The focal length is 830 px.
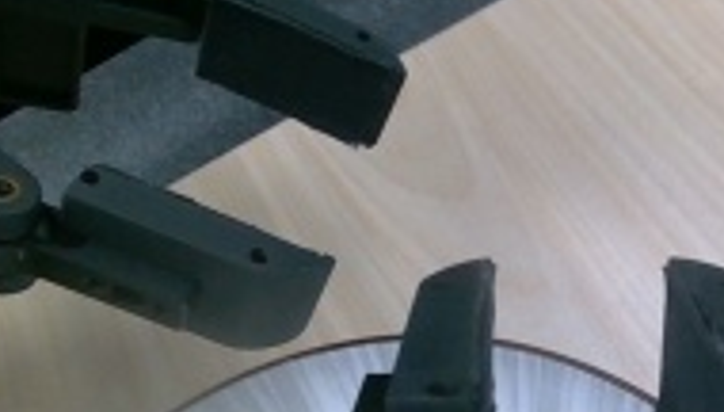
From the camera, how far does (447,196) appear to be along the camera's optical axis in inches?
10.25

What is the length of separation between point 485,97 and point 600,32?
45mm

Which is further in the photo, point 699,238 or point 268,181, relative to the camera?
point 268,181

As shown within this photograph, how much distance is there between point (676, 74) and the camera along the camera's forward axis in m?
0.256

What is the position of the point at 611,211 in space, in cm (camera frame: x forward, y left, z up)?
(23.5, -7.3, -0.1)

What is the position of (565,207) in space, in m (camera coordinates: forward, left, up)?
(0.242, -0.061, 0.000)

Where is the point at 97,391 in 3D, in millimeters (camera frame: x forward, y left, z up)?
(263, 78, -56)

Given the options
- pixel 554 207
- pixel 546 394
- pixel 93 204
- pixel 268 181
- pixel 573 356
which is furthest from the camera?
pixel 268 181

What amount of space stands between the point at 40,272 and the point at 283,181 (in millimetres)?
151

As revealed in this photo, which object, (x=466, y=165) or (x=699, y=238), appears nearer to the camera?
(x=699, y=238)

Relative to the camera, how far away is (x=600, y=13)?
283mm

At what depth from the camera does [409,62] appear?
0.302 m

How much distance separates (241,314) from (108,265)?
22 millimetres

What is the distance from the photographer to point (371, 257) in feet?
0.844

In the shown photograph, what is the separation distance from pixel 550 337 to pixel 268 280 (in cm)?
10.8

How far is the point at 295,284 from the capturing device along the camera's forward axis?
5.48 inches

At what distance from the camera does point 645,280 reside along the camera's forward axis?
0.715ft

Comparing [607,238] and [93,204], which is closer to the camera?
[93,204]

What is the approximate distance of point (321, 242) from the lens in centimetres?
26.8

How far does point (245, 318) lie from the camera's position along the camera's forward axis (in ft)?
0.468

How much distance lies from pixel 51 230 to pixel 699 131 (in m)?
0.182

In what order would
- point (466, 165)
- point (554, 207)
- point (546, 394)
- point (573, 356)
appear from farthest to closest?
point (466, 165), point (554, 207), point (573, 356), point (546, 394)

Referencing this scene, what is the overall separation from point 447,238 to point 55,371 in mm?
129
